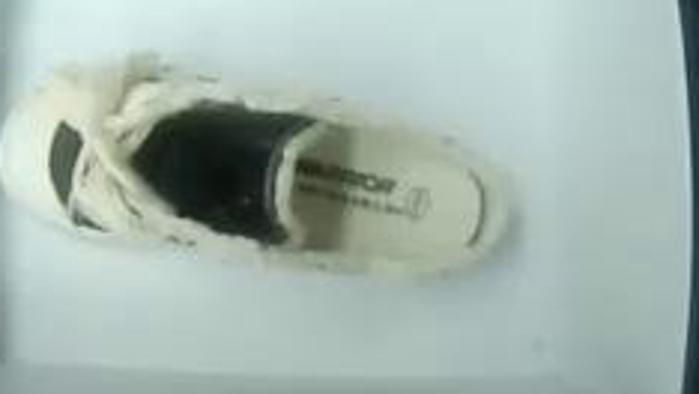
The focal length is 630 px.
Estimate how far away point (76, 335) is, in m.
0.34
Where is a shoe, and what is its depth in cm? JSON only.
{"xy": [135, 150], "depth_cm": 27.8}
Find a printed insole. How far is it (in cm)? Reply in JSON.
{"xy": [374, 192], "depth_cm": 31.7}
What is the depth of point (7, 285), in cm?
34.5
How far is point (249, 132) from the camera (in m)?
0.27
